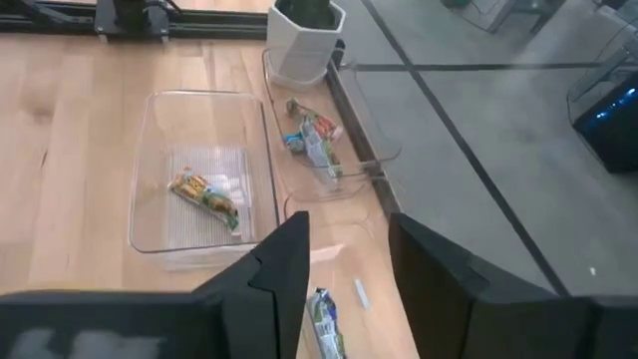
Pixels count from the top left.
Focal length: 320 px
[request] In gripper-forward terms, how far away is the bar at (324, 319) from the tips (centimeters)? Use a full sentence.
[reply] In the pointing direction, the distance still to close between the jaws and the bar at (324, 319) is 23.2 centimeters.
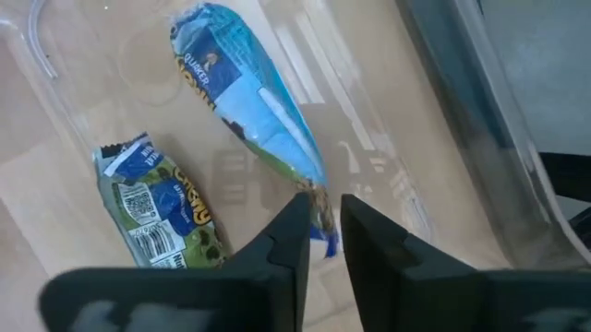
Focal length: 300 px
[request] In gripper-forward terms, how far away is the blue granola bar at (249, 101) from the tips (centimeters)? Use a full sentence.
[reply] In the pointing direction, the distance still to close between the jaws and the blue granola bar at (249, 101) is 2.9 centimeters.
